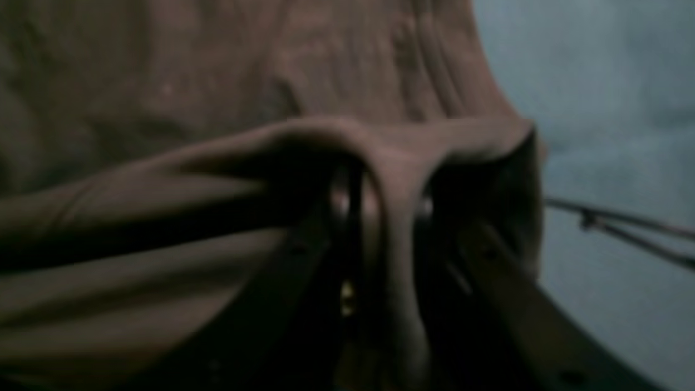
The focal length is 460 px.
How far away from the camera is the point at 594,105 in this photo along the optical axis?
7.31 inches

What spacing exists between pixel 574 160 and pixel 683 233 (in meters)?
0.051

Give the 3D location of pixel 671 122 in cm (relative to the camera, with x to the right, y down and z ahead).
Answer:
(13.4, -3.0, 17.5)

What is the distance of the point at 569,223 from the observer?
0.591 ft

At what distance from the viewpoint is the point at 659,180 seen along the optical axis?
173mm

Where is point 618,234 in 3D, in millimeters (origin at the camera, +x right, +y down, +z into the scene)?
(110, 16, 174)

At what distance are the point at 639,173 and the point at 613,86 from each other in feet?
0.129

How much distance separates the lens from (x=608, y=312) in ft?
0.556

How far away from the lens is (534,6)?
20.1 cm

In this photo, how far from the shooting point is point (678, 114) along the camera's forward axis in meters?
0.175

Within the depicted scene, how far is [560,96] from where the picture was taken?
190 mm

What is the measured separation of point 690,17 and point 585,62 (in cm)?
4.6

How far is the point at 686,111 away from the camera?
6.87 inches

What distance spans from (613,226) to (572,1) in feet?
0.335

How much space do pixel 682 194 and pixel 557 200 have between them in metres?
0.048

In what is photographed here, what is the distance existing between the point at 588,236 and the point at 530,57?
8.3cm

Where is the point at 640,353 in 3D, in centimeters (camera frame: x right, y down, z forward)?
(11.3, 6.1, 16.4)

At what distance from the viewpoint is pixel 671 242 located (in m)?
0.168
